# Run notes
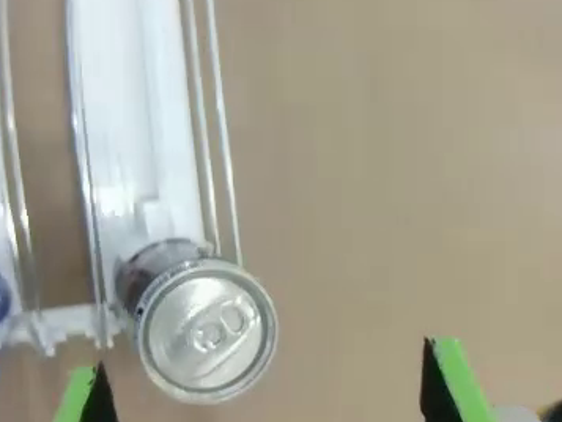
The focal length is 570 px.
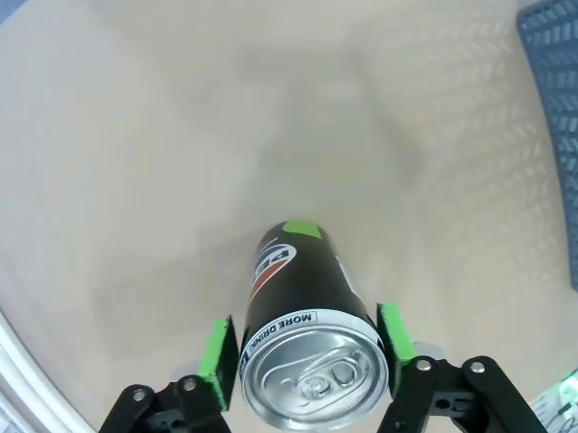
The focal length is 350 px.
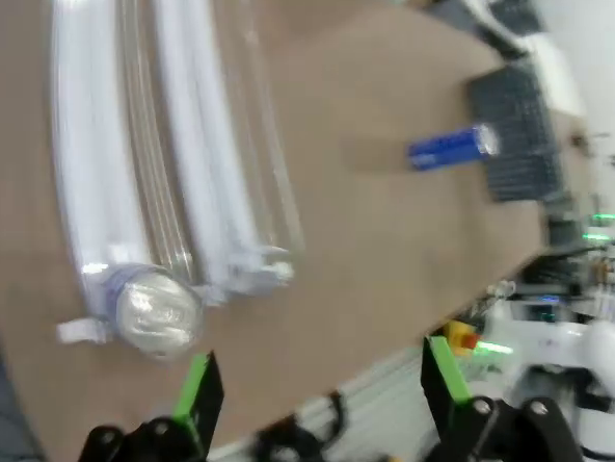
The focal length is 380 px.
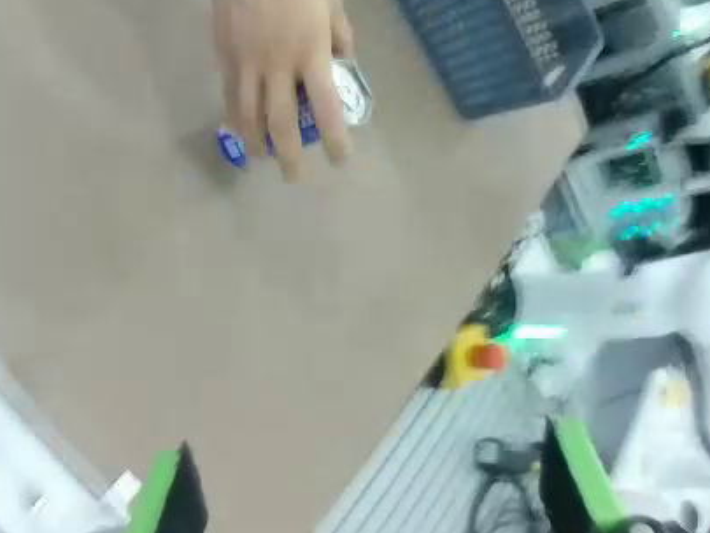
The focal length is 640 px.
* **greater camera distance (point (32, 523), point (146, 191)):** Point (146, 191)
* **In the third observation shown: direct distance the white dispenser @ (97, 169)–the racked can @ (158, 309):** 0.178 meters
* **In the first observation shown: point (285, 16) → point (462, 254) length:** 0.222 meters
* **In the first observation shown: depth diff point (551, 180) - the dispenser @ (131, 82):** 0.127 meters
